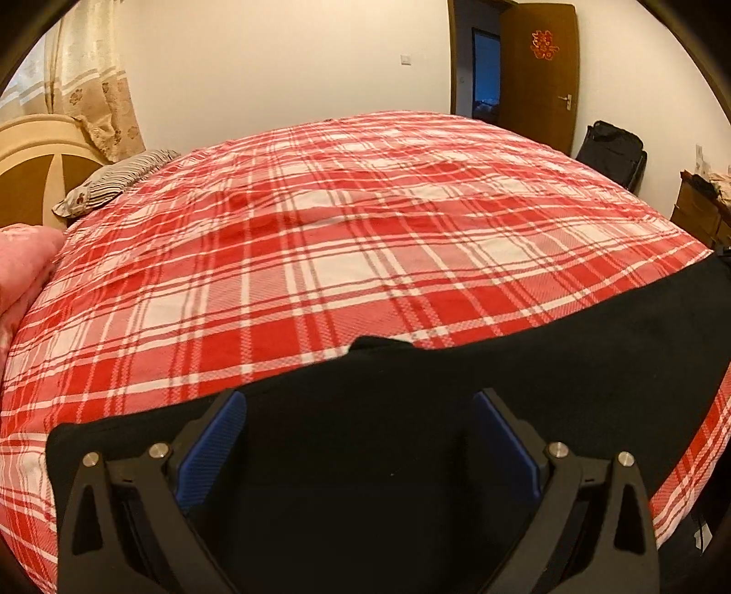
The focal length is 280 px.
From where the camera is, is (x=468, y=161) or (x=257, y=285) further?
(x=468, y=161)

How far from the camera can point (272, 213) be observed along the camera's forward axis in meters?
0.298

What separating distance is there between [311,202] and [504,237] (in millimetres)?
231

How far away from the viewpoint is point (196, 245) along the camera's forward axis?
279mm

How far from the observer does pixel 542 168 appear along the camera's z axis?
47.9 centimetres

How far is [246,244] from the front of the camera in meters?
0.269

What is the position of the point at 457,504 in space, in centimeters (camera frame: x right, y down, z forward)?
(4.2, 8.1, 9.2)

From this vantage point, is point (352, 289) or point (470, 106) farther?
point (470, 106)

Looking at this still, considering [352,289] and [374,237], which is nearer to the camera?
[352,289]

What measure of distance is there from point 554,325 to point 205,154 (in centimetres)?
110.4

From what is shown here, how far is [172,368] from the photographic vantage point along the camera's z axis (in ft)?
0.530

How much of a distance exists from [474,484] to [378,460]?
44 millimetres

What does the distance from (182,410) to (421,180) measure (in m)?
0.416

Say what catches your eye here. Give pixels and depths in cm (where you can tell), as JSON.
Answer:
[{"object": "pale curved headboard", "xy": [37, 156]}, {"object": "brown door", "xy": [539, 73]}, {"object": "pink blanket", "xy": [23, 270]}, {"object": "bed", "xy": [366, 256], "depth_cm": 23.9}, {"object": "wooden dresser", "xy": [699, 210]}, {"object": "black pants", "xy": [548, 375], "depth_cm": 13.4}]

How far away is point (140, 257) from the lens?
10.96 inches

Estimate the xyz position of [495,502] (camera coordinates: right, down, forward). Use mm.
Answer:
(60, 82, 89)

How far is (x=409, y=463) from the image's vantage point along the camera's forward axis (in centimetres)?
10.6

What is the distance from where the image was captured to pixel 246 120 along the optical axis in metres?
1.508
